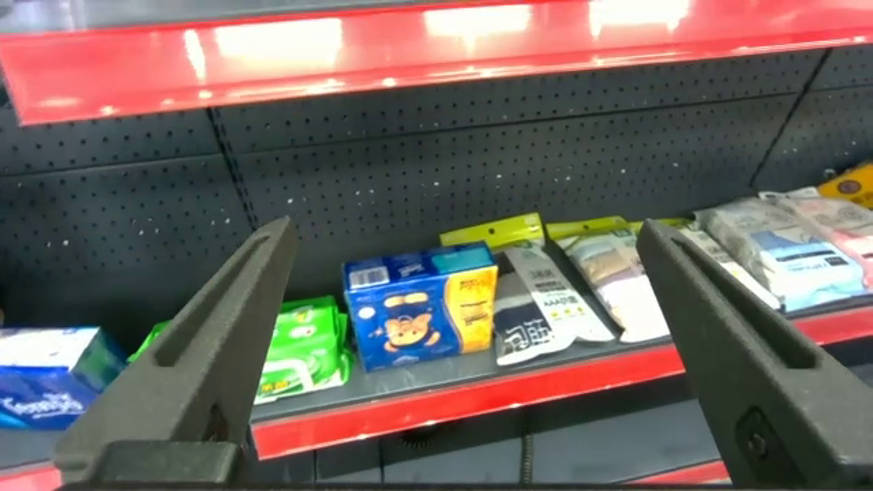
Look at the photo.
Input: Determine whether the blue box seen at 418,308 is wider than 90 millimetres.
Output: yes
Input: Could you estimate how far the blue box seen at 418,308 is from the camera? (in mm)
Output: 482 millimetres
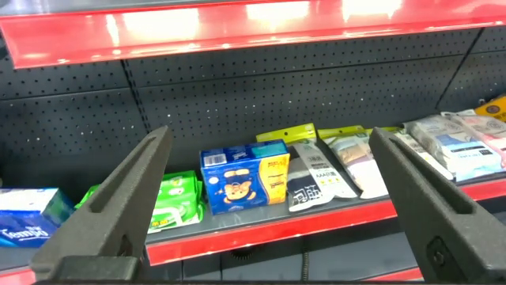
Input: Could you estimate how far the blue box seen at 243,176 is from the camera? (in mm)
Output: 478 millimetres
